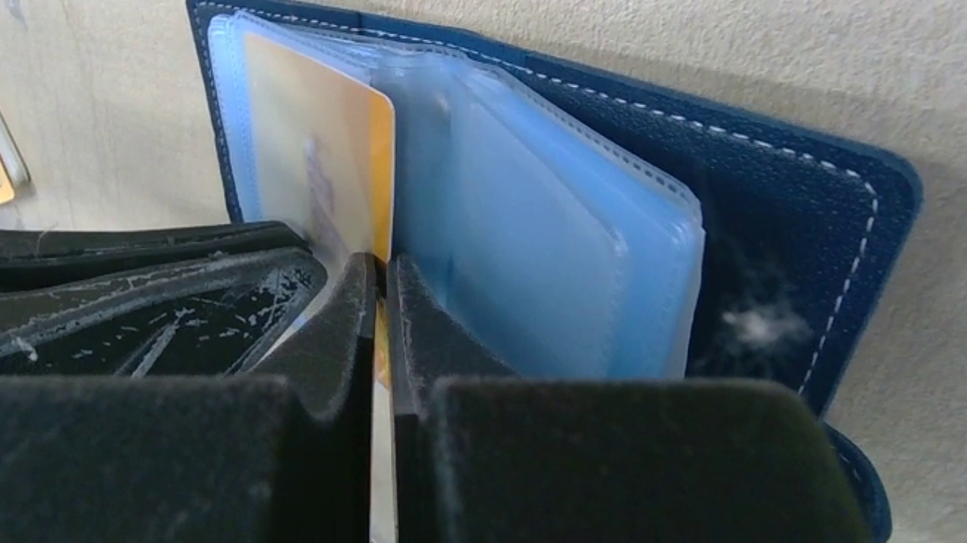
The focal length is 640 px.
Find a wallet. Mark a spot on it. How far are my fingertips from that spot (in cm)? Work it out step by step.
Where the fingertips would meet: at (383, 265), depth ~ 15.0 cm
Wallet: at (650, 233), depth ~ 9.6 cm
Ahead = object depth - fingertip depth = 9.6 - 15.0 = -5.4 cm
Right of the fingertips ~ 4.1 cm
Down from the fingertips ~ -1.0 cm
Total distance = sqrt(ahead**2 + right**2 + down**2) = sqrt((-5.4)**2 + 4.1**2 + (-1.0)**2) = 6.9 cm
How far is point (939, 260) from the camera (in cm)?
8.8
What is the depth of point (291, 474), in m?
0.039
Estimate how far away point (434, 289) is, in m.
0.136
